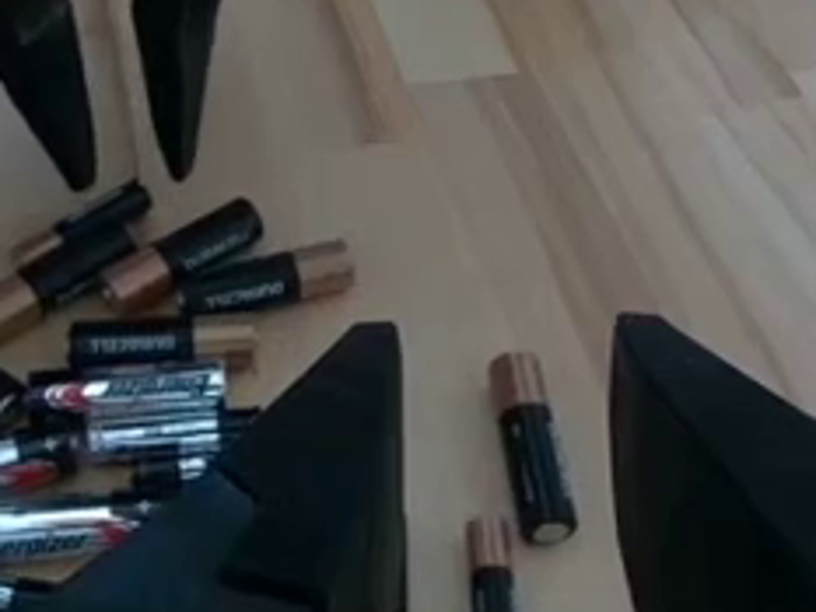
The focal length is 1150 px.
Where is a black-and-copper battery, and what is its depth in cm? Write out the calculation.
Position in the image: (306, 274)
Edges: (181, 300), (353, 263)
Size in pixels = sqrt((353 - 181)^2 + (300 - 263)^2) = 176 px
Real size ≈ 4.8 cm
Distance = focal length * real size / size in pixels = 1150 * 4.8 / 176 = 31.4 cm
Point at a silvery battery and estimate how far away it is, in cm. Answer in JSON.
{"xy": [33, 533], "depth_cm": 25.8}
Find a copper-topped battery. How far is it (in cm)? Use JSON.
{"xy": [1, 312], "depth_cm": 30.2}
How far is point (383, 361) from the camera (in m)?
0.096
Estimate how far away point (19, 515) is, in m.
0.261
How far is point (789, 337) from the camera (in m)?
0.325
